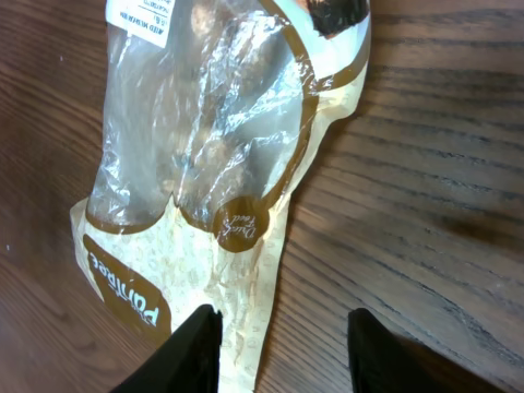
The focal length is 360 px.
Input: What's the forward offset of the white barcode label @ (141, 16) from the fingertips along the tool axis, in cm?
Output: 8.5 centimeters
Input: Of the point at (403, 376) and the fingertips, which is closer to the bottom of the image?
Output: the point at (403, 376)
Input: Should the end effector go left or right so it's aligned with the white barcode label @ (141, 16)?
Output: left
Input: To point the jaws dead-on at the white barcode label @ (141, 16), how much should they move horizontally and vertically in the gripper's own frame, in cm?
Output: 6.1 centimeters to the left and 7.8 centimeters up
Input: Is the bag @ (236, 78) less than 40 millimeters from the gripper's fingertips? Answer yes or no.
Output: no
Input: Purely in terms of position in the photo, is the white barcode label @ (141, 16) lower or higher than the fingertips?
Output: higher
